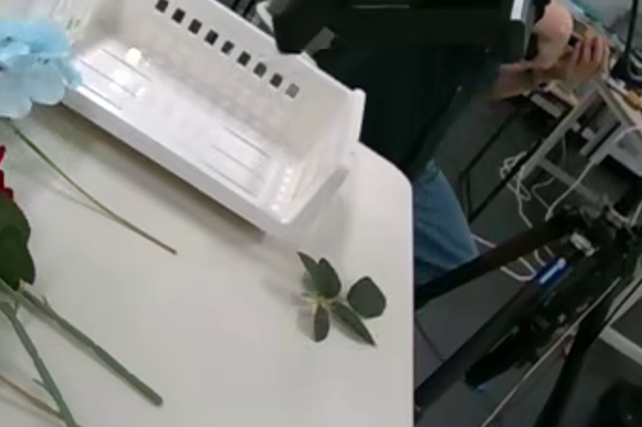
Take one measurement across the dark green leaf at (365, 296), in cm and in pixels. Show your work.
Real size ≈ 4.3 cm
Opposite edges: (353, 284), (381, 312)
Size in the image = √((381 − 353)² + (312 − 284)²) = 40 px
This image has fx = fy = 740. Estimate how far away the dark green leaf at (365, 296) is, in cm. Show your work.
Depth = focal length × real size / size in the image = 740 × 4.3 / 40 = 79.5 cm
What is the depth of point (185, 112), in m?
0.90
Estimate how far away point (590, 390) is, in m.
2.58
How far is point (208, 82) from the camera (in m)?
0.97
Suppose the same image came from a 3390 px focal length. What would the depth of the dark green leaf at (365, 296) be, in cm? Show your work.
Depth = focal length × real size / size in the image = 3390 × 4.3 / 40 = 364.4 cm
